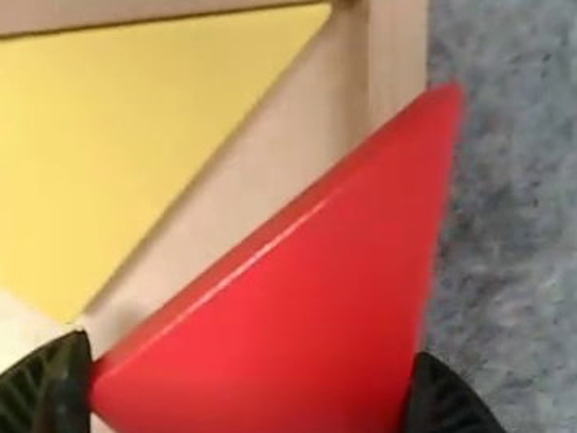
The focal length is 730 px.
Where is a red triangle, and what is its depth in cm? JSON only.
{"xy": [258, 388], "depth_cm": 11.0}
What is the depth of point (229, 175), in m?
0.131
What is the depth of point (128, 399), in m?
0.110
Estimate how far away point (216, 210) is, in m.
0.133
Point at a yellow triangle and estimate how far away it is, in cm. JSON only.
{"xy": [31, 156], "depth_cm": 11.8}
